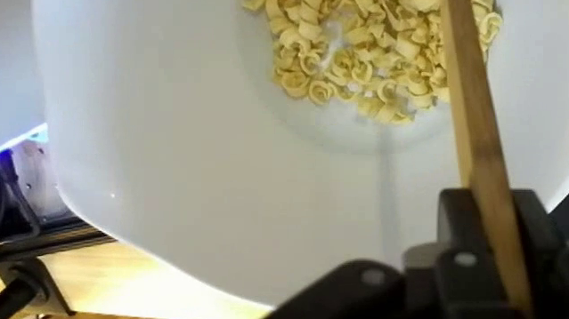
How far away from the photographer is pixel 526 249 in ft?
0.454

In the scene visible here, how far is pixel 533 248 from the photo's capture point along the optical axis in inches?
5.31

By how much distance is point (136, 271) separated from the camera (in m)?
0.725

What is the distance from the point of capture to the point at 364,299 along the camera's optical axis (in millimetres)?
112

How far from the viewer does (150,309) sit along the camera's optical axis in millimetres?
752

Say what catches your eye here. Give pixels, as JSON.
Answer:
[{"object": "pasta", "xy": [381, 1]}]

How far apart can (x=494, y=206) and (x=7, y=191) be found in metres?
0.645

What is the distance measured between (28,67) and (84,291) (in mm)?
340

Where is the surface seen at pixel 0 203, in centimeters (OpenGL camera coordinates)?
(-27.9, -4.4, -69.9)

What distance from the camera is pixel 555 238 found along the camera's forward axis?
134 mm

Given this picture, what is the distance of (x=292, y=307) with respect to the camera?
11.2cm

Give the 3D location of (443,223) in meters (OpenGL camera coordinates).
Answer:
(0.038, -0.015, -0.151)

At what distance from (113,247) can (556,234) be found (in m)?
0.634

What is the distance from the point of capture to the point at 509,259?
0.139 metres
